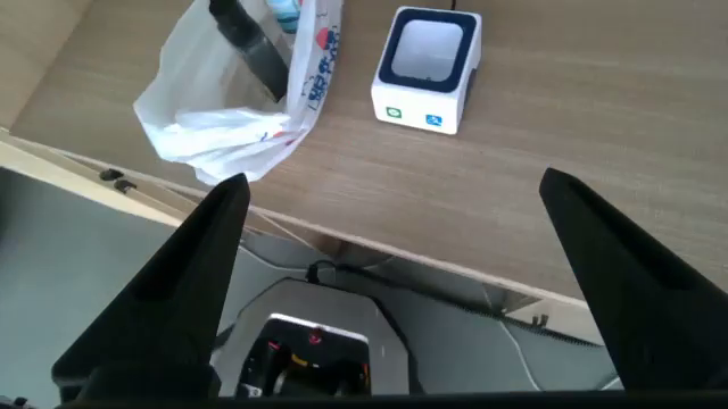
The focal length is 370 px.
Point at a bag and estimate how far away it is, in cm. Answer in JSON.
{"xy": [218, 128], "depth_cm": 38.3}
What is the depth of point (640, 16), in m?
0.434
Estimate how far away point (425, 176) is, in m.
0.412
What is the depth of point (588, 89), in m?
0.413
